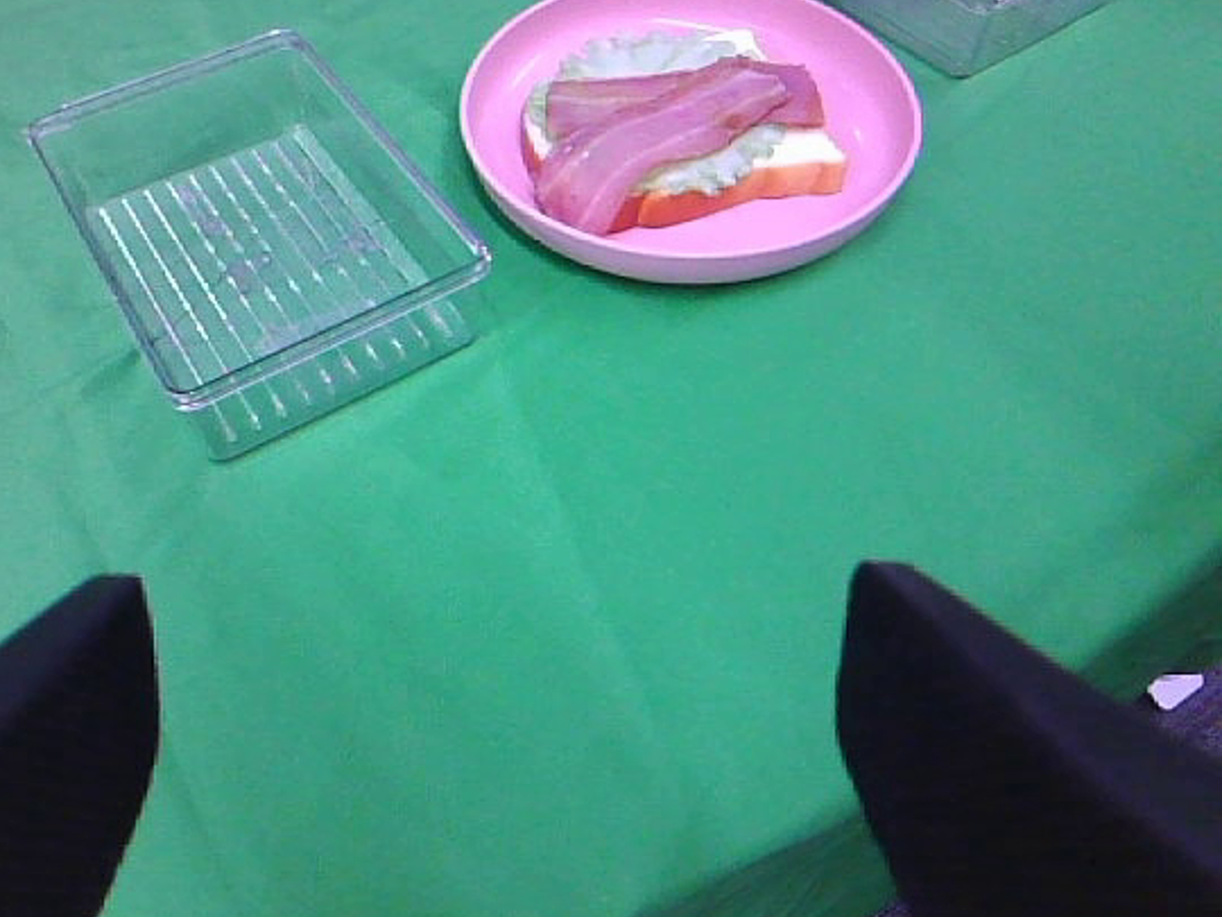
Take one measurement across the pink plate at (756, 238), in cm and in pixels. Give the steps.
True size ≈ 20.7 cm
Edge pixels: (462, 126), (919, 126)
Apparent size = 919 − 462 = 457 px
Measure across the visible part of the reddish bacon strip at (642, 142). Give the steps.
True size ≈ 11.9 cm
Edge pixels: (547, 212), (747, 67)
Apparent size = √((747 − 547)² + (212 − 67)²) = 247 px
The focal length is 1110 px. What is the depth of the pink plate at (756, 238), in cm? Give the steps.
Depth = focal length × true size ÷ apparent size = 1110 × 20.7 ÷ 457 = 50.3 cm
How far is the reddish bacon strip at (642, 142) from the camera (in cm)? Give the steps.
Depth = focal length × true size ÷ apparent size = 1110 × 11.9 ÷ 247 = 53.5 cm
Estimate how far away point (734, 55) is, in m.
0.545
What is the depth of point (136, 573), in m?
0.405
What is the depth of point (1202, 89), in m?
0.563
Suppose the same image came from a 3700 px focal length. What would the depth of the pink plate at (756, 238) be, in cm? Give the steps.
Depth = focal length × true size ÷ apparent size = 3700 × 20.7 ÷ 457 = 167.6 cm
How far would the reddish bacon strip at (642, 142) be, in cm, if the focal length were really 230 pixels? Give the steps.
Depth = focal length × true size ÷ apparent size = 230 × 11.9 ÷ 247 = 11.1 cm
